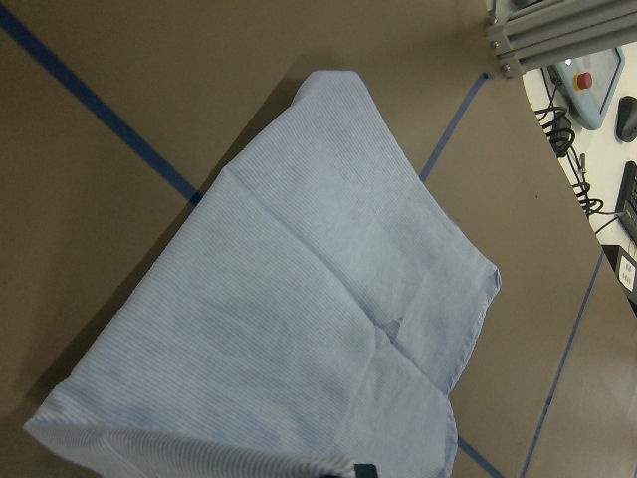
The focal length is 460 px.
**Which of the spot at 565,250 and the spot at 453,442 is at the front, depth-wise?**
spot at 453,442

